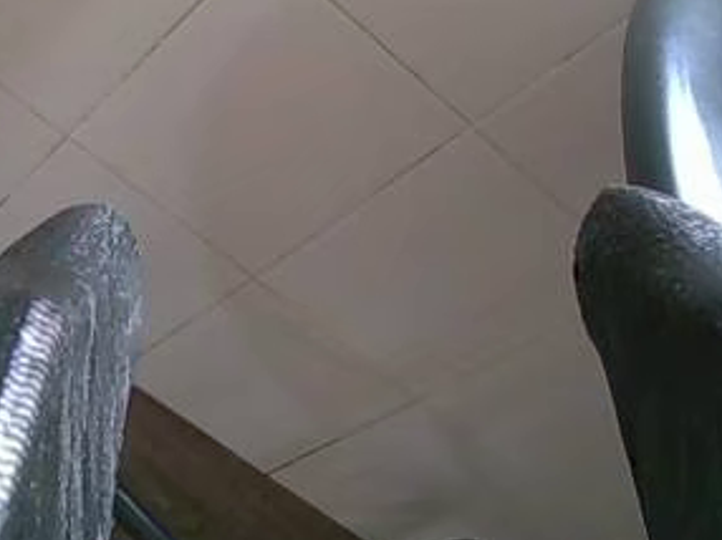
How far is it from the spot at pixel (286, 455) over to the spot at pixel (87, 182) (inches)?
About 14.1 inches, straight-line.
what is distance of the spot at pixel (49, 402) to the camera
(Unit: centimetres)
Looks like 6.7 centimetres.
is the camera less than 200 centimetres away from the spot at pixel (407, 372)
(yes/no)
Yes
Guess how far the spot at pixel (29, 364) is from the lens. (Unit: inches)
About 2.7 inches.
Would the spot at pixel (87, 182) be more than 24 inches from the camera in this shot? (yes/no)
Yes
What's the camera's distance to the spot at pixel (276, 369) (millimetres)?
Estimated at 925 millimetres.
